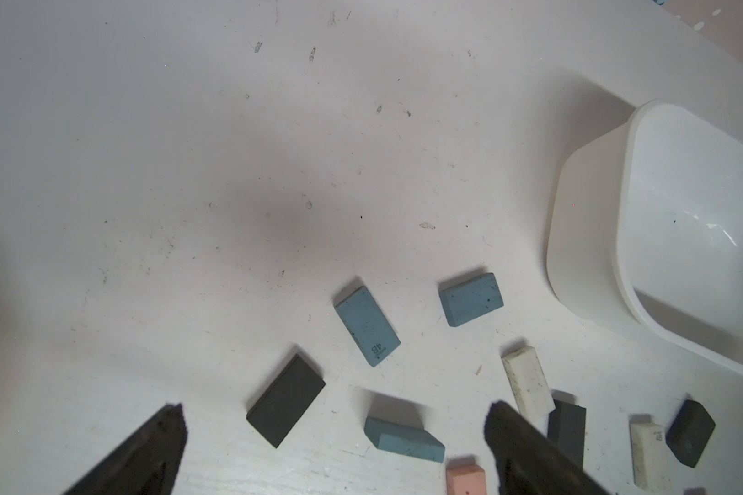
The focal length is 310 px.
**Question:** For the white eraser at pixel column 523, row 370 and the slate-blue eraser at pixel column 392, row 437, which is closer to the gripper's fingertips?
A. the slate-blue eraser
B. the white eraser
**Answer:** A

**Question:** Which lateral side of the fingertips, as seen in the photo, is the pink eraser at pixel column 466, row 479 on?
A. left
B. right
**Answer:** B

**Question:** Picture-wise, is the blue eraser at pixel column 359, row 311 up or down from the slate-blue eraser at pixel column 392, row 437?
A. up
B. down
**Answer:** A

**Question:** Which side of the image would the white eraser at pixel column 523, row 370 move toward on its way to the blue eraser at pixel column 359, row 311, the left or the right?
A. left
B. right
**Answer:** A

